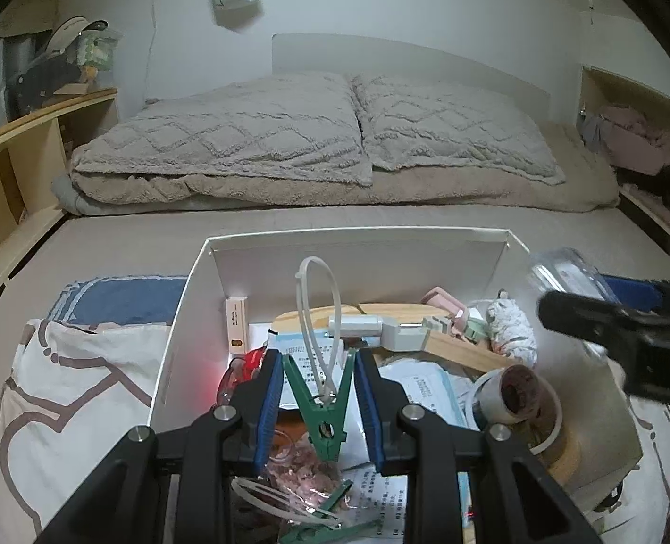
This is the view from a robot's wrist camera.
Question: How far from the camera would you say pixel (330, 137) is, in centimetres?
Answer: The depth is 57 centimetres.

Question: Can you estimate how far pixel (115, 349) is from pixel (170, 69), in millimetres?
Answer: I'd say 903 millimetres.

